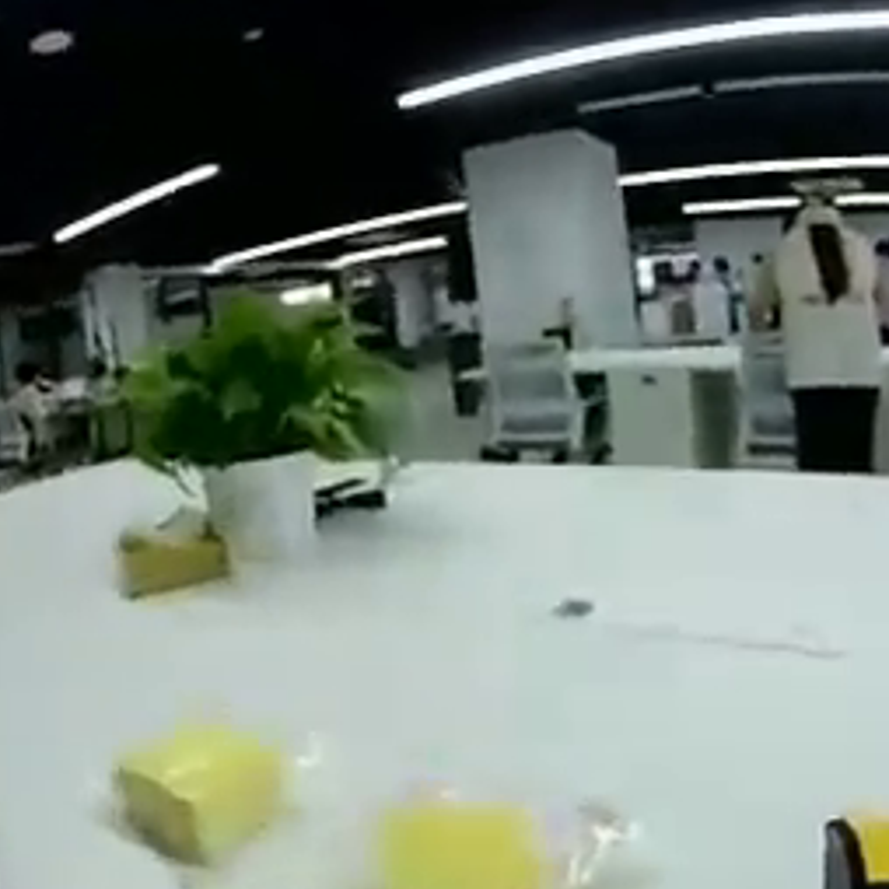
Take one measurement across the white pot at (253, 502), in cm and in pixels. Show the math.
True size ≈ 12.7 cm
Edges: (212, 519), (312, 504)
Size in the image = √((312 - 212)² + (519 - 504)²) = 101 px
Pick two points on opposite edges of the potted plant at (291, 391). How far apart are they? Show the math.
True size ≈ 26.3 cm
Edges: (199, 478), (353, 334)
Size in the image = √((353 - 199)² + (478 - 334)²) = 211 px
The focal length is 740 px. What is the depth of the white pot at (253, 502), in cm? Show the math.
Depth = focal length × true size / size in the image = 740 × 12.7 / 101 = 93.0 cm
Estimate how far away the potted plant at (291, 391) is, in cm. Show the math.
Depth = focal length × true size / size in the image = 740 × 26.3 / 211 = 92.2 cm
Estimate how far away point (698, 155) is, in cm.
525.3
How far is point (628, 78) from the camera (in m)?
4.398
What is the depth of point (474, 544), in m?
0.893
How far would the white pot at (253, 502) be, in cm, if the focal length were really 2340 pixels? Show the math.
Depth = focal length × true size / size in the image = 2340 × 12.7 / 101 = 294.2 cm
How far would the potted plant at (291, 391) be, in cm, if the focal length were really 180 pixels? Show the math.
Depth = focal length × true size / size in the image = 180 × 26.3 / 211 = 22.4 cm
